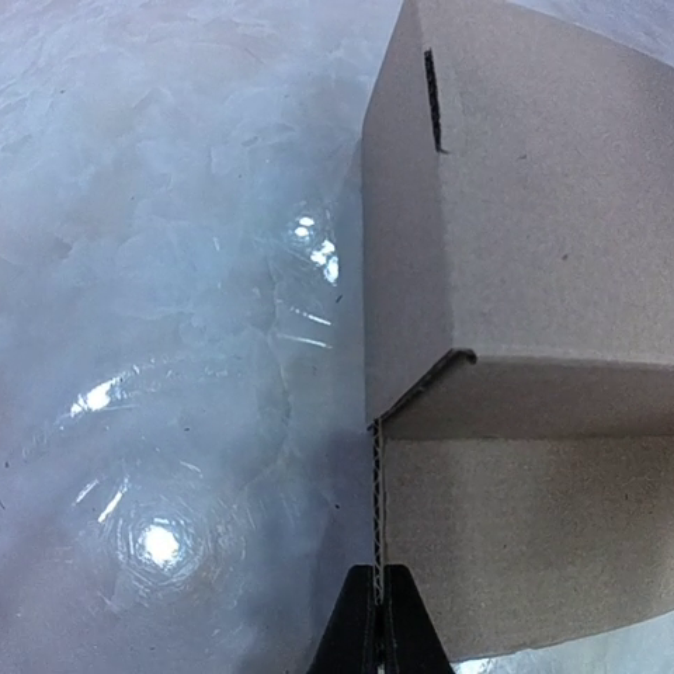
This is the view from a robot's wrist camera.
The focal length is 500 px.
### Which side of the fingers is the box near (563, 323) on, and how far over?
2.8 cm right

